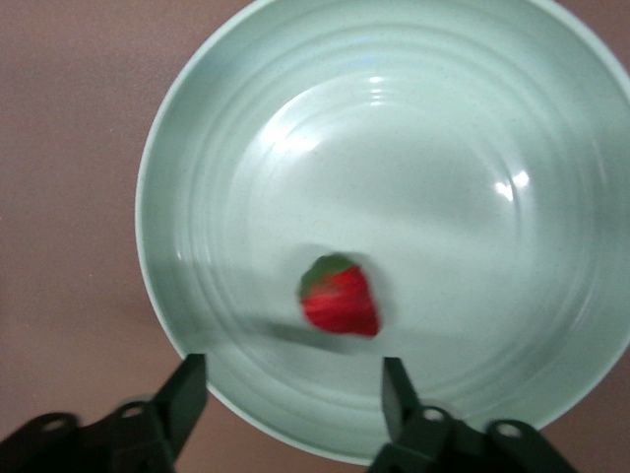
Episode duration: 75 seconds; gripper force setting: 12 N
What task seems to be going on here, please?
The gripper seems to be picking up or placing a strawberry.

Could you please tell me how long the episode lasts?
75 seconds

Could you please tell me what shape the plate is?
Round

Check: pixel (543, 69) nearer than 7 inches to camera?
yes

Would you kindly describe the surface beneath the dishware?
A plain brownish surface

